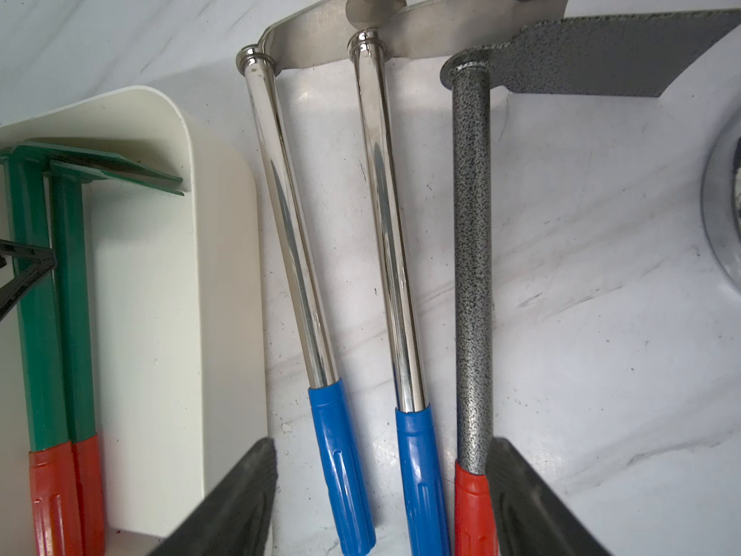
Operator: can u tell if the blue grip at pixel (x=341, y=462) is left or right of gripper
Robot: Left.
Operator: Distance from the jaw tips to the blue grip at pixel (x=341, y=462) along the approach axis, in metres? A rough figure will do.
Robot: 0.08 m.
